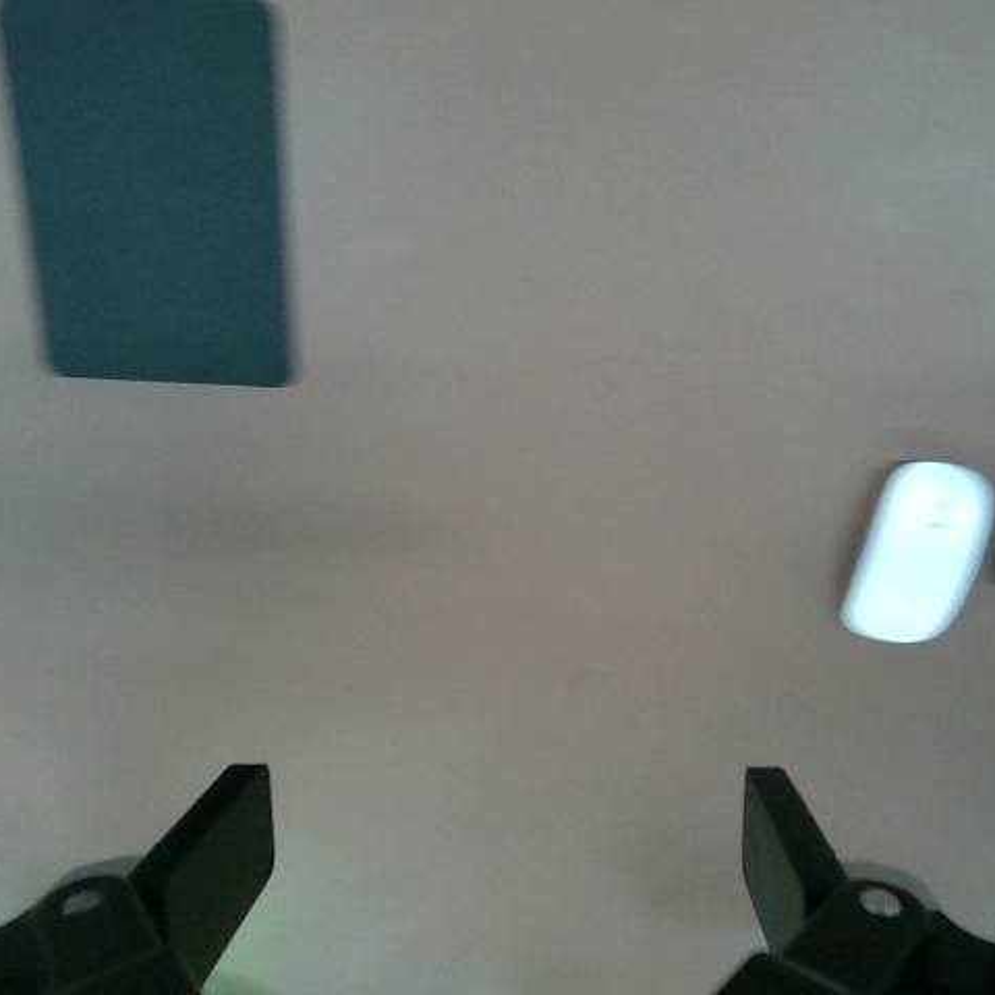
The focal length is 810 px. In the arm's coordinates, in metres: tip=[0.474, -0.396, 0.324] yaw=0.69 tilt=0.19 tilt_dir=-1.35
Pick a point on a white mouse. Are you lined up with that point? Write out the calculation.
White mouse: at (921, 554)
Where the gripper would land: (589, 467)
Gap right in the image ≈ 0.188 m
Gap up in the image ≈ -0.044 m
Image right, in the arm's axes = (cos(yaw), sin(yaw)) = (cos(0.69), sin(0.69)) = (0.771, 0.637)
Image up, in the arm's axes = (-sin(yaw), cos(yaw)) = (-0.637, 0.771)
Move = gap right · image right + gap up · image up = 0.188 · (0.771, 0.637) + (-0.044) · (-0.637, 0.771) = (0.173, 0.086) m
Goal = tip + move = (0.474, -0.396) + (0.173, 0.086) = (0.647, -0.310) m
Length of the move = √(0.173² + 0.086²) = 0.193 m
Lined up (within 0.02 m)? 0.193 ≥ 0.02, so no
